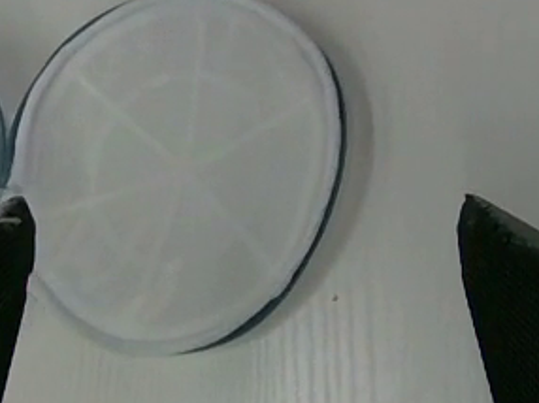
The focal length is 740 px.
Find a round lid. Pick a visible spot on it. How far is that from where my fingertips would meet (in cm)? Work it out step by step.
Where the fingertips would meet: pixel (242, 216), depth ≈ 14.9 cm
Round lid: pixel (178, 147), depth ≈ 33.7 cm
Forward = object depth - fingertip depth = 33.7 - 14.9 = 18.8 cm
Right of the fingertips ≈ -3.2 cm
Down from the fingertips ≈ -0.5 cm
Distance = √(forward² + right² + down²) = √(18.8² + (-3.2)² + (-0.5)²) = 19.1 cm
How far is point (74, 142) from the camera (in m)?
0.359
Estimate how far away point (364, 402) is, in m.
0.272
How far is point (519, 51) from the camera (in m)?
0.285
